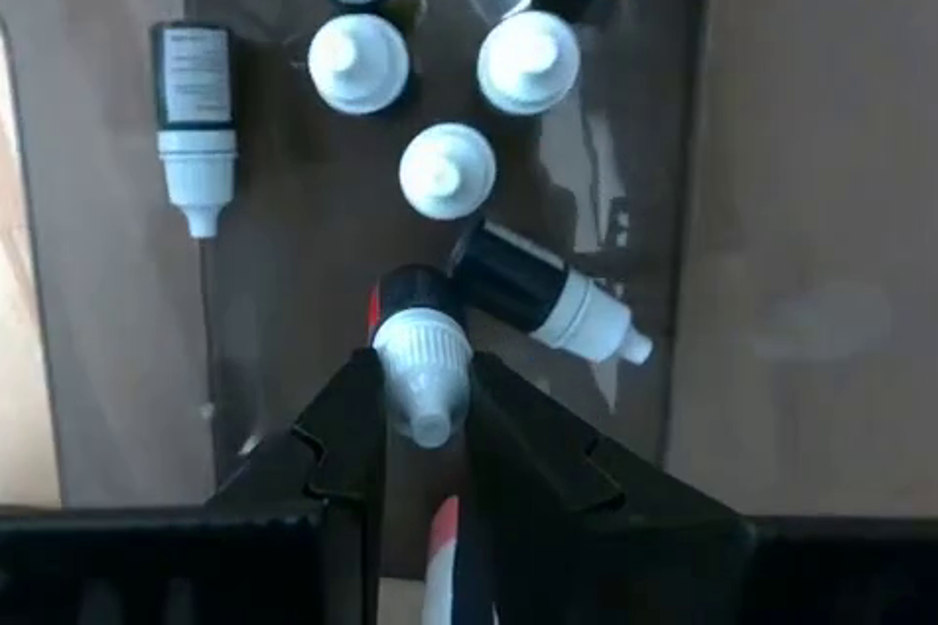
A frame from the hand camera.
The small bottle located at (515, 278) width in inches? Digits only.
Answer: 0.6
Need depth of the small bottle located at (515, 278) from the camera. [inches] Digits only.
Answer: 5.3
